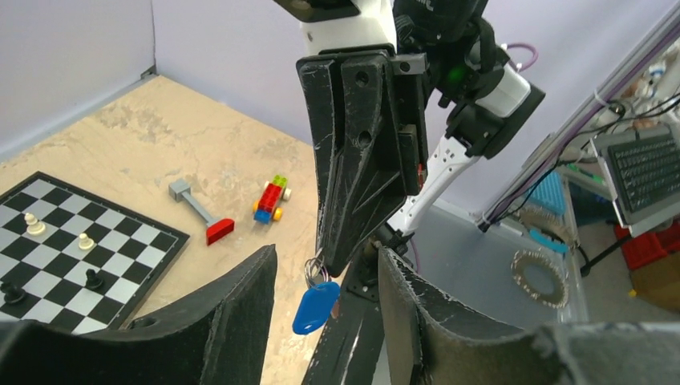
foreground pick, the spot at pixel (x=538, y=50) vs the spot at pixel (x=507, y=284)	spot at pixel (x=538, y=50)
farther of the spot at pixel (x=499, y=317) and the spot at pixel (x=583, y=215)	spot at pixel (x=583, y=215)
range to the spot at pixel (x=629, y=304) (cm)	219.1
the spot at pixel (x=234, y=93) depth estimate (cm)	96.2
